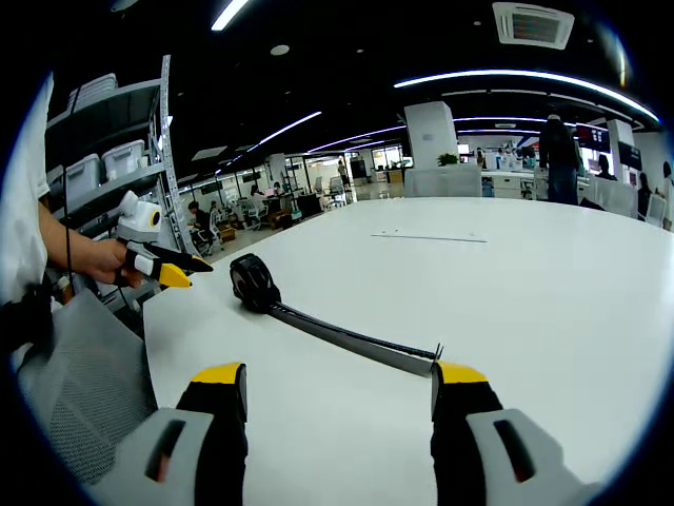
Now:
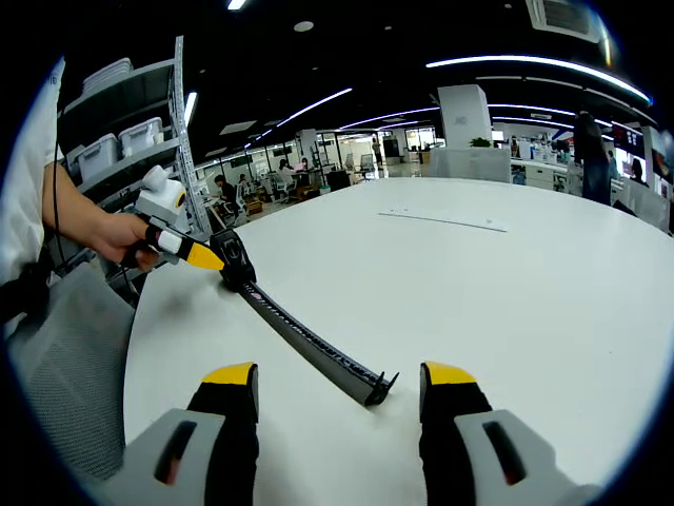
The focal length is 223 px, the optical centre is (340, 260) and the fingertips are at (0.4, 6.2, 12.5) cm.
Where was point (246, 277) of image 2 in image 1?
[273, 299]
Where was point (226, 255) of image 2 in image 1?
[255, 279]
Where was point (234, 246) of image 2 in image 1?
[262, 270]
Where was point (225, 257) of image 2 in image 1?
[254, 281]
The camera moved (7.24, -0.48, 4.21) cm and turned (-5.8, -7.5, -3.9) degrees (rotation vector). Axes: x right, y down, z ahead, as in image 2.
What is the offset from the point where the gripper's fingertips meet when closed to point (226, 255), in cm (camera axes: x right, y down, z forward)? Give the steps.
Same point in image 1: (255, 279)
Lens distortion: too large to triangulate
Estimated depth ~ 28.6 cm
Right of the camera ~ -16.0 cm
Down from the camera ~ -0.7 cm
Offset = (right, down, depth) - fingertips = (-16.0, -0.7, 28.6) - (0.4, 6.2, 12.5) = (-16.4, -6.9, 16.1) cm
Would the fingertips close on that exact spot? no
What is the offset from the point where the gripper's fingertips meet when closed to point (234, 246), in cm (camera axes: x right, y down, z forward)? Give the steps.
Same point in image 1: (262, 270)
Lens distortion: too large to triangulate
Estimated depth ~ 29.3 cm
Right of the camera ~ -15.2 cm
Down from the camera ~ -2.0 cm
Offset = (right, down, depth) - fingertips = (-15.2, -2.0, 29.3) - (0.4, 6.2, 12.5) = (-15.6, -8.2, 16.8) cm
Would the fingertips close on that exact spot? no
